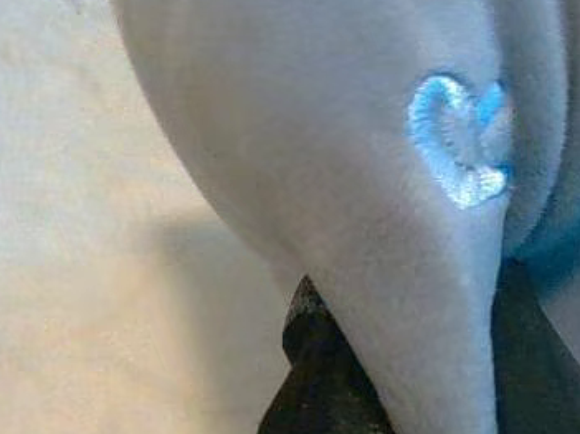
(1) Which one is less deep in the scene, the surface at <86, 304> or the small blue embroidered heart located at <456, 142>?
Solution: small blue embroidered heart located at <456, 142>
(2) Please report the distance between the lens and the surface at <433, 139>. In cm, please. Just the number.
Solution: 6.4
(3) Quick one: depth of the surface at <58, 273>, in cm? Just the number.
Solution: 38.1
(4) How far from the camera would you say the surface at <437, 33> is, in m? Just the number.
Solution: 0.067
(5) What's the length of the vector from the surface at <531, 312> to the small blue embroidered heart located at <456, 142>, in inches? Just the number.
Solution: 0.7
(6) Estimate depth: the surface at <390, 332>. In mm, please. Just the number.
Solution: 60
